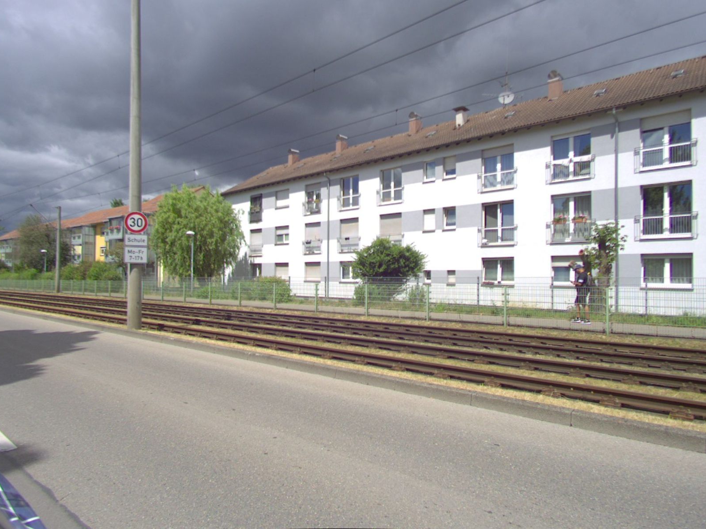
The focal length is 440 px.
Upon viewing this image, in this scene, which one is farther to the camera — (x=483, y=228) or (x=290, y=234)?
(x=290, y=234)

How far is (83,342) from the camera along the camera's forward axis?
9.75 metres

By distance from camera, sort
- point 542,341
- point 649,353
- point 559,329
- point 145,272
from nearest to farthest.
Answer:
1. point 649,353
2. point 542,341
3. point 559,329
4. point 145,272

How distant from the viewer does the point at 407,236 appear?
2593cm

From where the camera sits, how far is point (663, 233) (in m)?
17.9

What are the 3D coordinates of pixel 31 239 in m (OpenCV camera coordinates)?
(-36.11, -2.71, 48.57)

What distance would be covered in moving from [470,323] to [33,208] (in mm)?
37532

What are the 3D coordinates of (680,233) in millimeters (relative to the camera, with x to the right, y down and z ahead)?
(12872, -1192, 17606)

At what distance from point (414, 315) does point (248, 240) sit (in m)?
23.6

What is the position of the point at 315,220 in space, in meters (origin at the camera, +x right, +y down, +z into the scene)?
(-2.71, -3.03, 31.16)

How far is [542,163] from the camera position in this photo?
2087 centimetres

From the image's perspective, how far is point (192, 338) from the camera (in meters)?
11.3

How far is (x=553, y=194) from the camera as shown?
67.5 feet

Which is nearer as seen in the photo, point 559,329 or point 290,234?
point 559,329

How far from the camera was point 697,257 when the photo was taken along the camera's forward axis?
17083 millimetres

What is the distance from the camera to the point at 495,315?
497 inches

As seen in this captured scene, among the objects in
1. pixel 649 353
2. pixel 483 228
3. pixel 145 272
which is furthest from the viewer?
pixel 145 272

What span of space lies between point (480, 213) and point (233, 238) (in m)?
18.3

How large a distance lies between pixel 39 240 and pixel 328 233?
122 ft

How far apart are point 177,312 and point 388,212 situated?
13282mm

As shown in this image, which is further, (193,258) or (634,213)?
(193,258)

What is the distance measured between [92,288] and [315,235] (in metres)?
16.9

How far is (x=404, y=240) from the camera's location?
1025 inches
